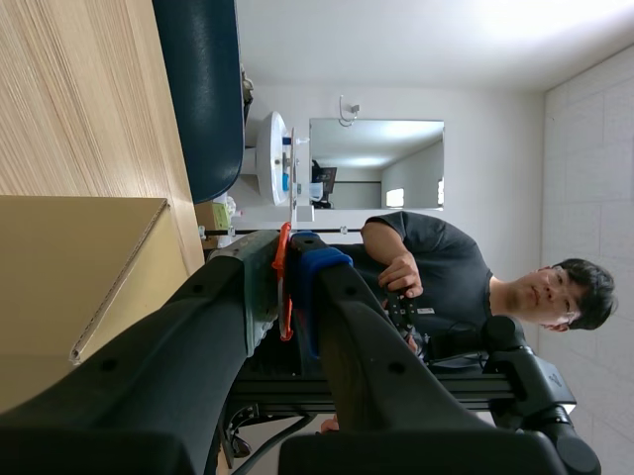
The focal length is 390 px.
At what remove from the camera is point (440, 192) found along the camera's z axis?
9.070 feet

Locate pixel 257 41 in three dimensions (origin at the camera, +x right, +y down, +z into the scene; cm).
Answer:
(-36.2, -107.0, 211.5)

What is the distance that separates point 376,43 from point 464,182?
1177 mm

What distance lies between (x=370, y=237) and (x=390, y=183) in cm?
209.2

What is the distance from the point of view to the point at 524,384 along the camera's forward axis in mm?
845

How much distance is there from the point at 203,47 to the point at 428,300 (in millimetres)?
839

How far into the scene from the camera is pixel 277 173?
2481 millimetres

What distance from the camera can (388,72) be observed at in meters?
2.49

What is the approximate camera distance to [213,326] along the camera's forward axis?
0.08m

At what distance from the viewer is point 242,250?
107mm

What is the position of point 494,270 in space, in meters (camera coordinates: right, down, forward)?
(1.233, 0.253, 2.771)

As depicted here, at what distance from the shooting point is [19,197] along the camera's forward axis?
192mm

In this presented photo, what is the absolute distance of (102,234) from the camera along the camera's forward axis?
171 millimetres

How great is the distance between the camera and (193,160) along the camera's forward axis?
567mm

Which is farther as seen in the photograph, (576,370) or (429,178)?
(429,178)

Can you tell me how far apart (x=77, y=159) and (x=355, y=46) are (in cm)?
212.7

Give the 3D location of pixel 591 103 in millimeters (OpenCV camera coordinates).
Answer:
(1584, -779, 2252)

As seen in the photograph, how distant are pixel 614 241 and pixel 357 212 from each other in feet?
5.16

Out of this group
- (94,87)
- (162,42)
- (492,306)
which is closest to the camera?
(94,87)

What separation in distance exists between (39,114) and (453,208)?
2.75m

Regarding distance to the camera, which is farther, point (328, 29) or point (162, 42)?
point (328, 29)

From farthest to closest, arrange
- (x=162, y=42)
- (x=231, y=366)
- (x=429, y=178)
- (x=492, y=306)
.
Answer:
(x=429, y=178) > (x=492, y=306) > (x=162, y=42) > (x=231, y=366)

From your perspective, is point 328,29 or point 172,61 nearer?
point 172,61
